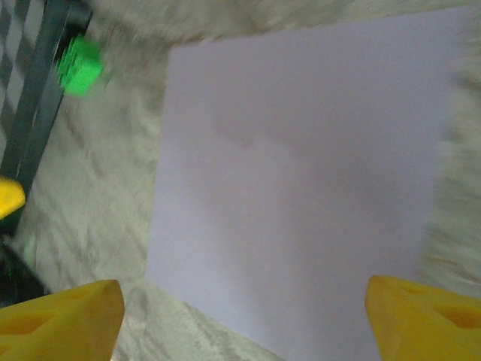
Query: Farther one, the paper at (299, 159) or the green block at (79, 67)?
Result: The green block, by depth.
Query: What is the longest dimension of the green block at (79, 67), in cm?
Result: Approximately 5.6 cm.
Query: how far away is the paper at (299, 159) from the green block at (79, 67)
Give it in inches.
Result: My estimate is 9.7 in.
